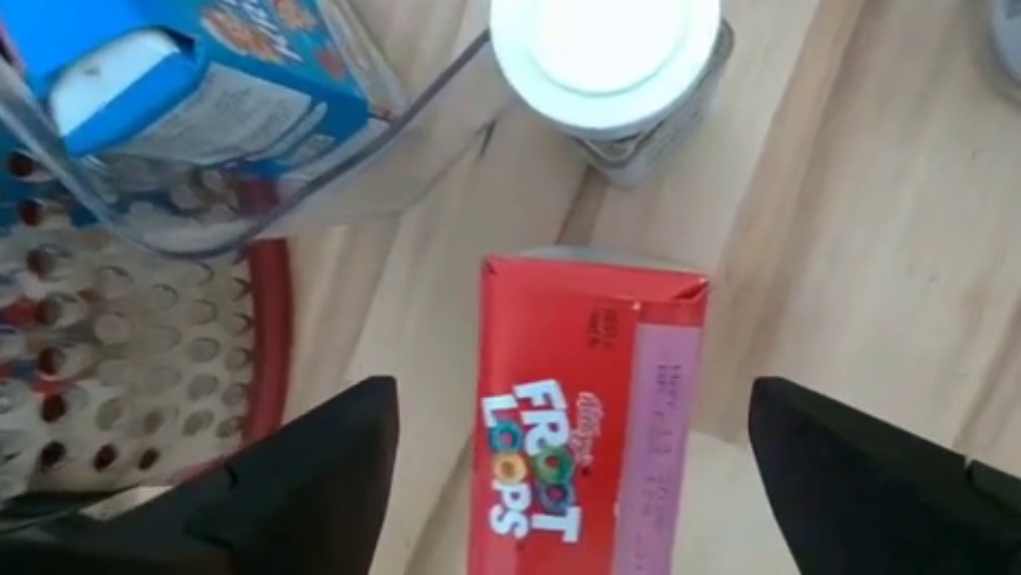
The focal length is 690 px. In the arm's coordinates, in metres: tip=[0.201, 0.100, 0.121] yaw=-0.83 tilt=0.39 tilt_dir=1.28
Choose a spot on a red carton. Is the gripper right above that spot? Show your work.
Red carton: pixel (592, 326)
Where the gripper would land: (589, 399)
Gap right in the image ≈ 0.001 m
Gap up in the image ≈ 0.013 m
Image right, in the arm's axes = (cos(yaw), sin(yaw)) = (cos(-0.83), sin(-0.83)) = (0.675, -0.738)
Image up, in the arm's axes = (-sin(yaw), cos(yaw)) = (0.738, 0.675)
Move = gap right × image right + gap up × image up = 0.001 × (0.675, -0.738) + 0.013 × (0.738, 0.675) = (0.010, 0.008) m
New position = tip + move = (0.201, 0.100) + (0.010, 0.008) = (0.211, 0.108) m
Length of the move = √(0.010² + 0.008²) = 0.013 m
Lined up (within 0.02 m)? 0.013 < 0.02, so yes
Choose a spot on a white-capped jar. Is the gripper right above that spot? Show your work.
White-capped jar: pixel (611, 34)
Where the gripper would land: (589, 399)
Gap right in the image ≈ 0.003 m
Gap up in the image ≈ 0.069 m
Image right, in the arm's axes = (cos(yaw), sin(yaw)) = (cos(-0.83), sin(-0.83)) = (0.675, -0.738)
Image up, in the arm's axes = (-sin(yaw), cos(yaw)) = (0.738, 0.675)
Move = gap right × image right + gap up × image up = 0.003 × (0.675, -0.738) + 0.069 × (0.738, 0.675) = (0.053, 0.044) m
New position = tip + move = (0.201, 0.100) + (0.053, 0.044) = (0.254, 0.144) m
Length of the move = √(0.053² + 0.044²) = 0.069 m
Lined up (within 0.02 m)? 0.069 ≥ 0.02, so no
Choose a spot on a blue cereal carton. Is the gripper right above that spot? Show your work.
Blue cereal carton: pixel (199, 58)
Where the gripper would land: (589, 399)
Gap right in the image ≈ -0.074 m
Gap up in the image ≈ 0.063 m
Image right, in the arm's axes = (cos(yaw), sin(yaw)) = (cos(-0.83), sin(-0.83)) = (0.675, -0.738)
Image up, in the arm's axes = (-sin(yaw), cos(yaw)) = (0.738, 0.675)
Move = gap right × image right + gap up × image up = -0.074 × (0.675, -0.738) + 0.063 × (0.738, 0.675) = (-0.003, 0.097) m
New position = tip + move = (0.201, 0.100) + (-0.003, 0.097) = (0.198, 0.197) m
Length of the move = √((-0.003)² + 0.097²) = 0.097 m
Lined up (within 0.02 m)? 0.097 ≥ 0.02, so no
